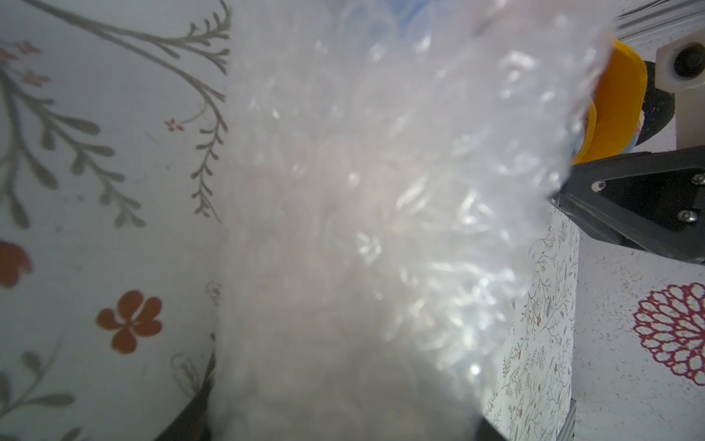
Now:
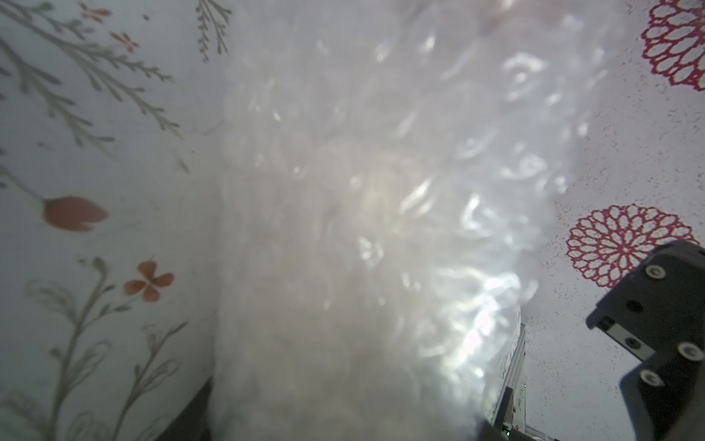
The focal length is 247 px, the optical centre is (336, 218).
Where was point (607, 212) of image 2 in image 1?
[688, 289]
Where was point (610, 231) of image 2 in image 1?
[691, 311]
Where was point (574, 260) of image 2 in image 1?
[643, 338]
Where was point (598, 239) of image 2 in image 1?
[675, 319]
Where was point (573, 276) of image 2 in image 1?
[641, 356]
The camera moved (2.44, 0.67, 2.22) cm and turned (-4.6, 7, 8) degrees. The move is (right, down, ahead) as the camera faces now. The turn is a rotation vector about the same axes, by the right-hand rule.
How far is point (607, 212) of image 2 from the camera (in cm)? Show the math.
In image 1: (688, 289)
Lens distortion: small
Without the rotation = (688, 289) rotated by (4.6, -7, -8) degrees = (611, 220)
Parallax in y = 220 − 212 = 8 px, too small to triangulate
Depth ≈ 52.5 cm
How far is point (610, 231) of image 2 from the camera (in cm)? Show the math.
In image 1: (691, 311)
Lens distortion: small
Without the rotation = (691, 311) rotated by (4.6, -7, -8) degrees = (614, 238)
Parallax in y = 238 − 231 = 7 px, too small to triangulate
Depth ≈ 52.3 cm
